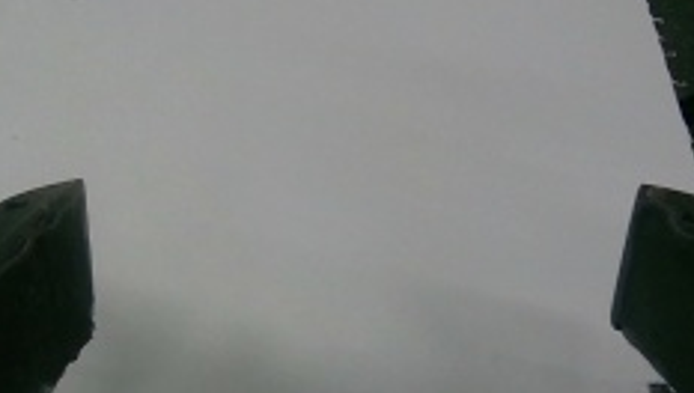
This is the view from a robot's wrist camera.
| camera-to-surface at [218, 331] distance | 141 mm. |
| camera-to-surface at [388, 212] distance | 174 mm. |
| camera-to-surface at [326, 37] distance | 228 mm. |
